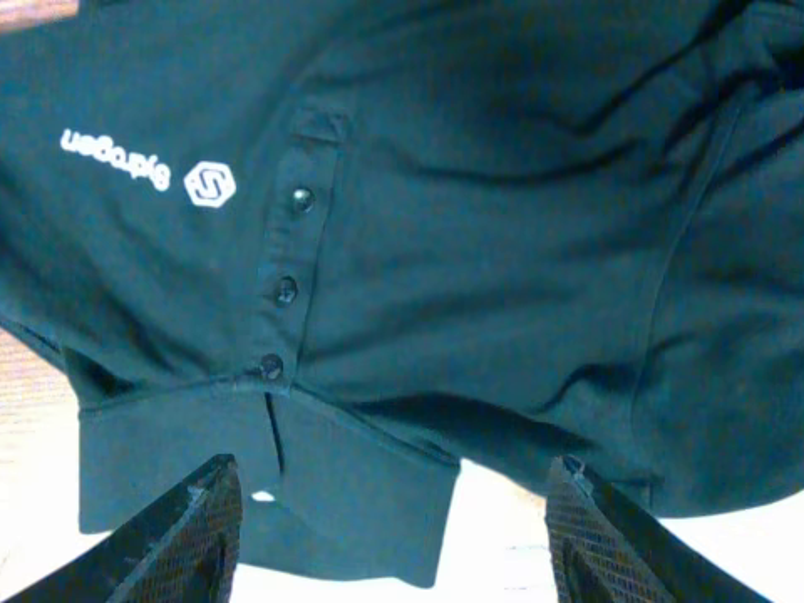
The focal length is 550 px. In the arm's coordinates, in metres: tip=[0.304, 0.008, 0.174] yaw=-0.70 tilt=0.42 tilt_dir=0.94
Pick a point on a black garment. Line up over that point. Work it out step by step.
Black garment: pixel (551, 242)
Spot straight below the gripper: (405, 365)
Offset right in the picture ≈ 0.071 m
Offset up in the picture ≈ 0.061 m
Picture right, in the arm's axes = (cos(yaw), sin(yaw)) = (cos(-0.70), sin(-0.70)) = (0.765, -0.644)
Picture up, in the arm's axes = (-sin(yaw), cos(yaw)) = (0.644, 0.765)
Move = offset right × picture right + offset up × picture up = 0.071 × (0.765, -0.644) + 0.061 × (0.644, 0.765) = (0.094, 0.001) m
Goal = tip + move = (0.304, 0.008) + (0.094, 0.001) = (0.398, 0.009) m
Distance to move = √(0.094² + 0.001²) = 0.094 m
Lined up to begin with (within 0.02 m)? 0.094 ≥ 0.02, so no
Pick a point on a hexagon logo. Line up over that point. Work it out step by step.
Hexagon logo: pixel (208, 181)
Spot straight below the gripper: (405, 365)
Offset right in the picture ≈ -0.101 m
Offset up in the picture ≈ 0.093 m
Picture right, in the arm's axes = (cos(yaw), sin(yaw)) = (cos(-0.70), sin(-0.70)) = (0.765, -0.644)
Picture up, in the arm's axes = (-sin(yaw), cos(yaw)) = (0.644, 0.765)
Move = offset right × picture right + offset up × picture up = -0.101 × (0.765, -0.644) + 0.093 × (0.644, 0.765) = (-0.017, 0.136) m
Goal = tip + move = (0.304, 0.008) + (-0.017, 0.136) = (0.287, 0.144) m
Distance to move = √((-0.017)² + 0.136²) = 0.137 m
Lined up to begin with (within 0.02 m)? 0.137 ≥ 0.02, so no
